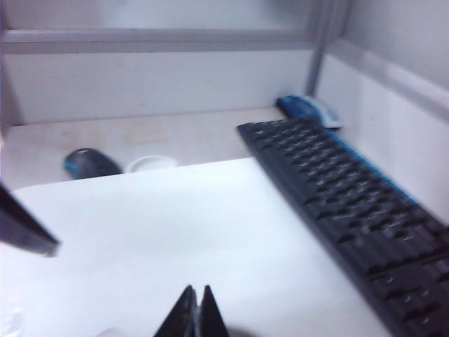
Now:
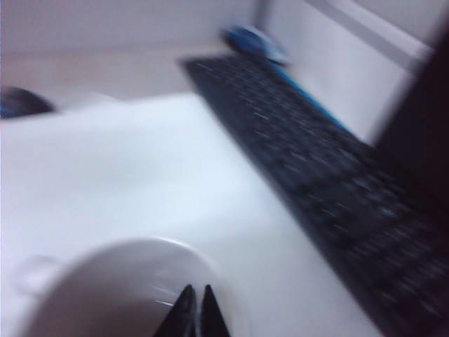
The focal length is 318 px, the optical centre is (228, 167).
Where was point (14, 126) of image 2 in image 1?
[81, 185]
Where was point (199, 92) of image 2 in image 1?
[257, 157]
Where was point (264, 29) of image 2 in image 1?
[316, 96]
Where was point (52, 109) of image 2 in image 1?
[115, 169]
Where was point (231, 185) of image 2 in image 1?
[292, 260]
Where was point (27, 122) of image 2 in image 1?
[92, 181]
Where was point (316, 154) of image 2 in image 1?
[388, 231]
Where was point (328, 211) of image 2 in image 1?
[410, 301]
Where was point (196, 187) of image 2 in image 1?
[255, 259]
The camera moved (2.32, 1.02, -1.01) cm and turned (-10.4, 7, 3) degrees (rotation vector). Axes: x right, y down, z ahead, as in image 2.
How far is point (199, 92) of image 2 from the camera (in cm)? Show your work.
In image 1: (257, 157)
Lens distortion: small
With the camera's turn undone = (257, 157) rotated by (10.4, -7, -3) degrees = (216, 98)
Shift in x = 216 - 199 = 17 px
Pixels from centre = 216 - 228 = -12 px
Depth = (focal length * move right - pixels from centre * move ahead) / shift = (318 * 2.32 - (-12) * (-1.01)) / 17 = (737.76 - 12.12) / 17 = 725.64 / 17 = 42.7 cm
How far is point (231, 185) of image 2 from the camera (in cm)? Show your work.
In image 1: (292, 260)
Lens distortion: small
With the camera's turn undone = (292, 260) rotated by (10.4, -7, -3) degrees = (254, 197)
Shift in x = 254 - 231 = 23 px
Pixels from centre = 254 - 228 = 26 px
Depth = (focal length * move right - pixels from centre * move ahead) / shift = (318 * 2.32 - 26 * (-1.01)) / 23 = (737.76 - (-26.26)) / 23 = 764.02 / 23 = 33.2 cm
